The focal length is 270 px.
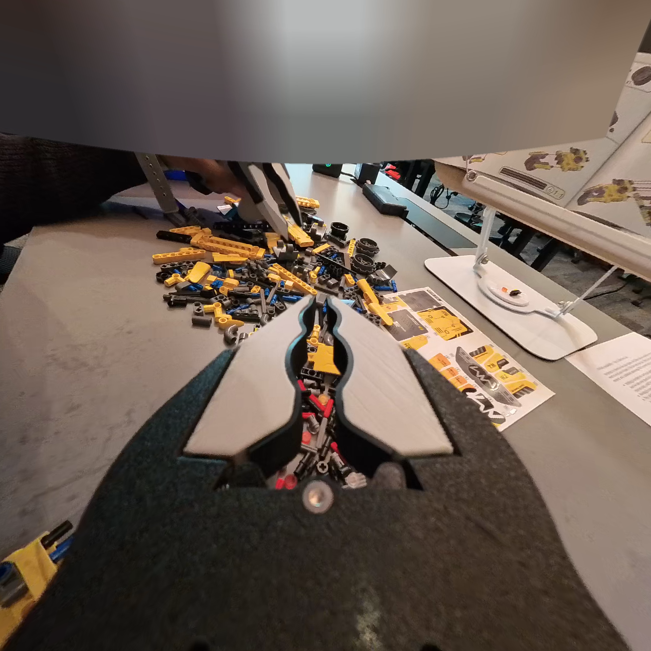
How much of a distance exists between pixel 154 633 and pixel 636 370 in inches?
20.60

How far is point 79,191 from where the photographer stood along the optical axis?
312 mm

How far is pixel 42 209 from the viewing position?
0.300 meters

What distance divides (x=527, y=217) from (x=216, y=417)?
36.4cm

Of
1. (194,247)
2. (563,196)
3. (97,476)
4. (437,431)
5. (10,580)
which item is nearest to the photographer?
(437,431)

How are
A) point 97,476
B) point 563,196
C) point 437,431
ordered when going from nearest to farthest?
point 437,431 < point 97,476 < point 563,196

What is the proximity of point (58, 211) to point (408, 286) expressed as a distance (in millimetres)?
434

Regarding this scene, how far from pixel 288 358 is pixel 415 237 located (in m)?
0.506

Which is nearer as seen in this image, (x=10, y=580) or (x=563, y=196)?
(x=10, y=580)

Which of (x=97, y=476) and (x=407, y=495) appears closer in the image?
(x=407, y=495)

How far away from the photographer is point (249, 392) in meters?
0.080

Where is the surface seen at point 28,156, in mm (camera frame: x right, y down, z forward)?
(-297, -170, 274)

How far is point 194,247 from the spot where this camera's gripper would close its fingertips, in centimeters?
26.6

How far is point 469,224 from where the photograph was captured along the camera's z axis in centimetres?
296.1

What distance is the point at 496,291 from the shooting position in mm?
406

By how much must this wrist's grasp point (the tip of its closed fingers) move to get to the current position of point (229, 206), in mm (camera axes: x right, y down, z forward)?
(-153, -174, 281)

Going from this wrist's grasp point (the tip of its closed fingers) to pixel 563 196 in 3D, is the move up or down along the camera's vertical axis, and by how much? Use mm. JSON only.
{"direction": "up", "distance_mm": 115}

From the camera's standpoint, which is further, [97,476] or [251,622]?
[97,476]

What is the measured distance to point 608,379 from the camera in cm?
32.3

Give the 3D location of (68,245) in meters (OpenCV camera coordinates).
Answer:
(-0.274, -0.085, 0.291)

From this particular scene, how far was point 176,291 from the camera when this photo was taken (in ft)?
0.908

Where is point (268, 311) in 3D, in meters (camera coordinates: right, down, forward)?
(-0.057, -0.014, 0.275)

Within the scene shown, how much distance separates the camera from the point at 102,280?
264 millimetres

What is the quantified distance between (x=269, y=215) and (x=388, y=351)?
318 mm

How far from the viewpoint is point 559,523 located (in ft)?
0.619

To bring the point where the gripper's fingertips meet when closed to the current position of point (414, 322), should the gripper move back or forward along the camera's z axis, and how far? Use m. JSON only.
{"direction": "forward", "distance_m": 0.172}

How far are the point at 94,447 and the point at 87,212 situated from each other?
1.074 ft
